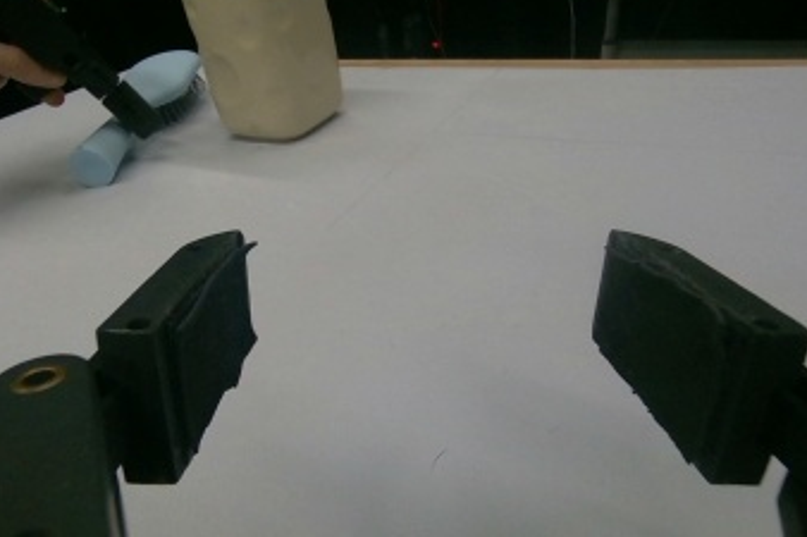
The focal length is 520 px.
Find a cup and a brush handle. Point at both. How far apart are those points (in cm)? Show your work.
Cup: pixel (256, 15), depth ~ 33.1 cm
Brush handle: pixel (99, 156), depth ~ 35.9 cm
Offset across the image ~ 14.4 cm
Depth offset = 35.9 - 33.1 = 2.8 cm
Straight-line distance = sqrt(offset across the image**2 + depth offset**2) = sqrt(14.4**2 + 2.8**2) = 14.7 cm
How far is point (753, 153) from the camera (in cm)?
27.7
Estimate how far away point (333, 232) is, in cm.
27.0
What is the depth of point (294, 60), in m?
0.356
